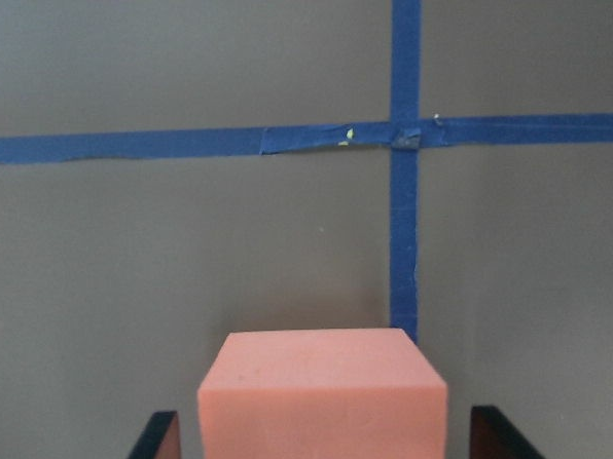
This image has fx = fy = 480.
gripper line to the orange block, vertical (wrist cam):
Up: 0.9 in.
